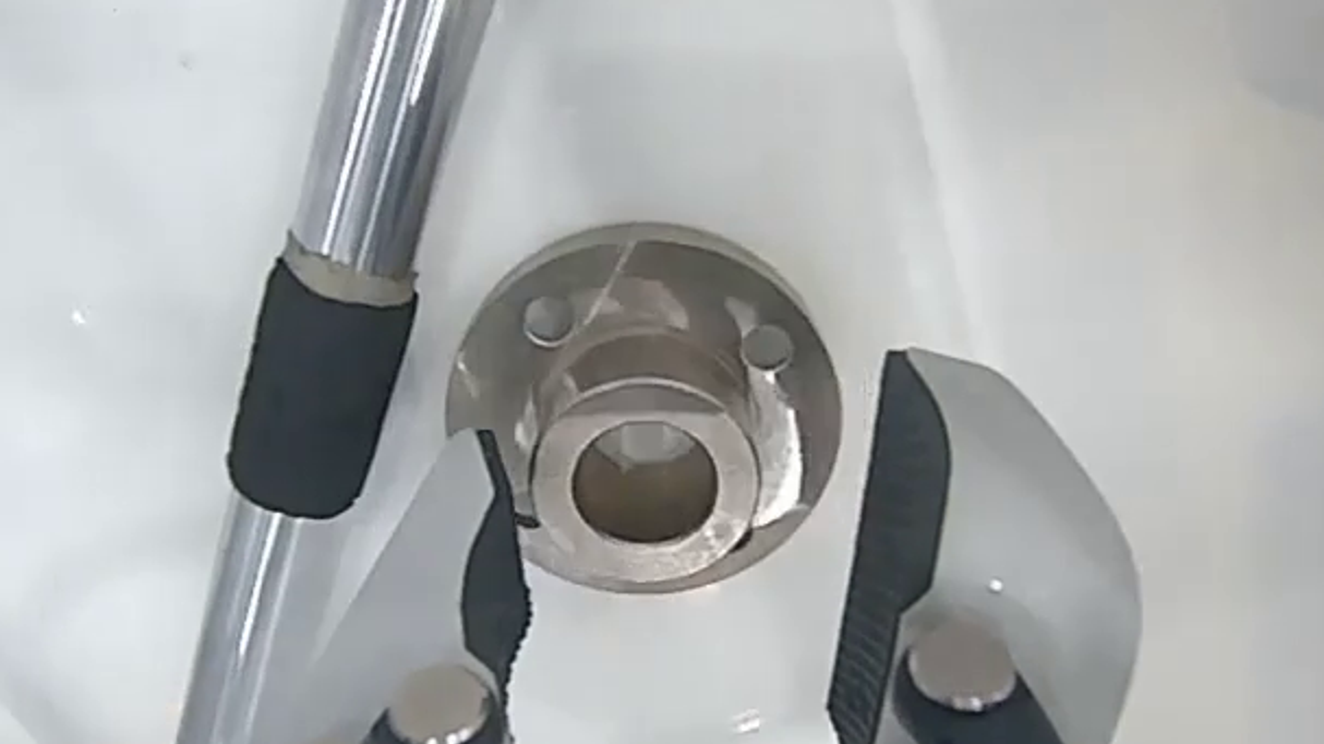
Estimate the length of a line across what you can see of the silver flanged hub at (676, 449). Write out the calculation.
Real size ≈ 5.0 cm
Edges: (551, 248), (747, 563)
Size in the image = √((747 − 551)² + (563 − 248)²) = 371 px
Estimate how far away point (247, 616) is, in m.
0.169
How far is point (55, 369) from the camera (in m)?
0.151
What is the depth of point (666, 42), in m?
0.138
